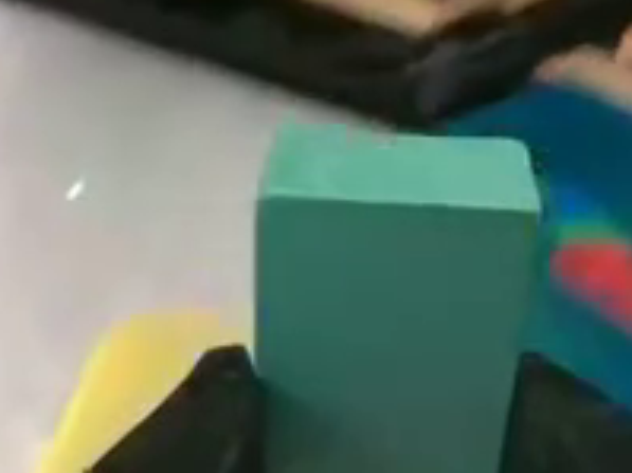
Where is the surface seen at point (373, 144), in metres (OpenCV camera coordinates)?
(0.005, -0.009, 0.098)

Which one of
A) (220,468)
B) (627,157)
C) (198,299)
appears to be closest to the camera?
(220,468)

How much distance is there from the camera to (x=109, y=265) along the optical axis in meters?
0.310

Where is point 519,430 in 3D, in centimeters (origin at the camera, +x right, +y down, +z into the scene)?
(1.7, 1.7, 9.1)

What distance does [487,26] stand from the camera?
1.354 ft

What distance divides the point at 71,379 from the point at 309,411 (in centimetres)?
18.6

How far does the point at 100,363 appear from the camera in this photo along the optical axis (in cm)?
18.2

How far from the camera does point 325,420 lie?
0.096 meters

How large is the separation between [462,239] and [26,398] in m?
0.196

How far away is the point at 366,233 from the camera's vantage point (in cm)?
8.8

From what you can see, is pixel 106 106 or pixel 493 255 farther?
pixel 106 106

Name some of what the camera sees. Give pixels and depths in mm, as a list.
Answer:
- long green block (389, 373): 94 mm

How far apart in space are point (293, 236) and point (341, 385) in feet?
0.051

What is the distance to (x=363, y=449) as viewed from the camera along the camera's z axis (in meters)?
0.098

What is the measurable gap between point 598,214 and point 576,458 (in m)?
0.289

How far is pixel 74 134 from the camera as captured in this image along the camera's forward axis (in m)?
0.360

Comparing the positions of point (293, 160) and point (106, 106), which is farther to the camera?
point (106, 106)

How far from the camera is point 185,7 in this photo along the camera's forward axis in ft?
1.388
